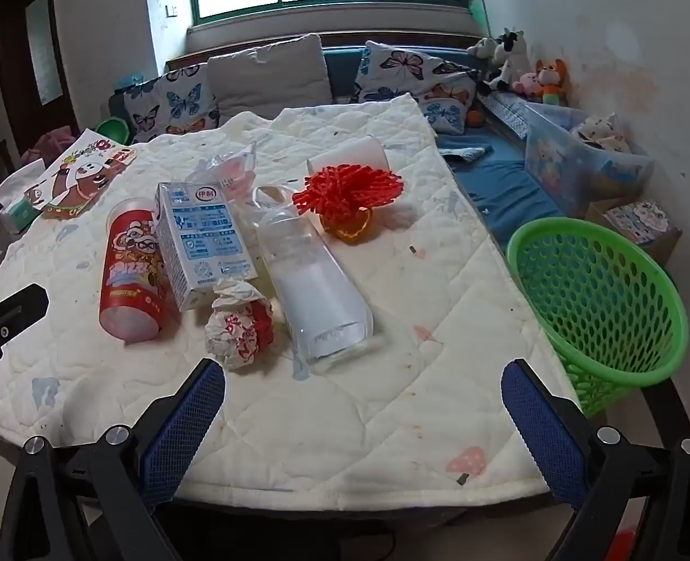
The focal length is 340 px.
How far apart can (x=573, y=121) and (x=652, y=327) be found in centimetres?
102.9

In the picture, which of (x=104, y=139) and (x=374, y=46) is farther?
(x=374, y=46)

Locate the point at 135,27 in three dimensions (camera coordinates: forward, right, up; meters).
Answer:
(1.318, -1.284, 1.469)

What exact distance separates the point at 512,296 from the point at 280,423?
21.9cm

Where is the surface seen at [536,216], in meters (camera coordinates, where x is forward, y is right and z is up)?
(0.876, 0.558, 0.183)

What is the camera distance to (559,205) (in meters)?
0.914

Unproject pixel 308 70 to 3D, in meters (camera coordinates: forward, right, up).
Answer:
(1.427, -0.188, 1.008)

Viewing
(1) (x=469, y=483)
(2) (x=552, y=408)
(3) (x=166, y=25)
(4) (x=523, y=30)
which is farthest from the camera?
(3) (x=166, y=25)

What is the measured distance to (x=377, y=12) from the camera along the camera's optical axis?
1796mm

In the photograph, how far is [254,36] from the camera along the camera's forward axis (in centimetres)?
189.1

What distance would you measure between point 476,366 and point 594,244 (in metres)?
0.339

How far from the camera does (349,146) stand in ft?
1.245

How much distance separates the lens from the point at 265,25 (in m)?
1.846

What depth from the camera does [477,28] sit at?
177.0 cm

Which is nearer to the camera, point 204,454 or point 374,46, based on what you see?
point 204,454

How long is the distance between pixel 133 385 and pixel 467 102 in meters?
1.722

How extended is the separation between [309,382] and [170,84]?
6.065 feet

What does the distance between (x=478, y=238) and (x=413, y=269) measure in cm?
8.7

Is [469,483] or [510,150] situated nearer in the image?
[469,483]

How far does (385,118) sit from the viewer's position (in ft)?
1.974

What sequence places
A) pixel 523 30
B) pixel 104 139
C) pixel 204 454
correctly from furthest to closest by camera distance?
pixel 523 30 → pixel 104 139 → pixel 204 454

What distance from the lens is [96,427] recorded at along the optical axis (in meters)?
0.202

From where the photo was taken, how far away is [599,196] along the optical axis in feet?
2.556
